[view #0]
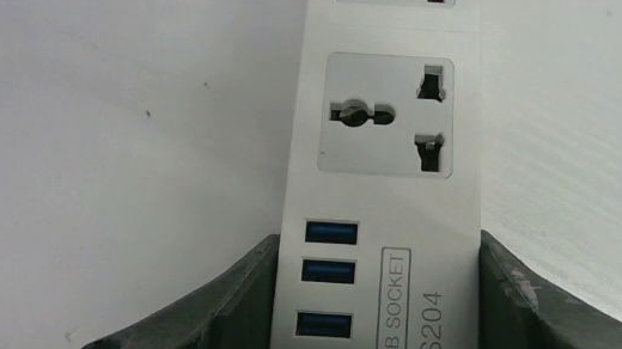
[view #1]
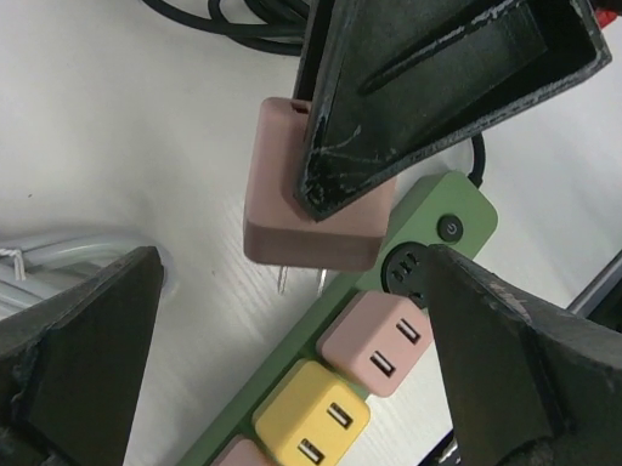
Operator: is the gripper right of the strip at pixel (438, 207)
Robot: no
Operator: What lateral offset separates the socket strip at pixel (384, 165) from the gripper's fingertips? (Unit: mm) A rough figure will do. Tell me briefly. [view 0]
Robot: Just about 2 mm right.
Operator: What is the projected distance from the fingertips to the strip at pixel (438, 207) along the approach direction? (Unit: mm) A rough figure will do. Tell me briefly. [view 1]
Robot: I'd say 97 mm.
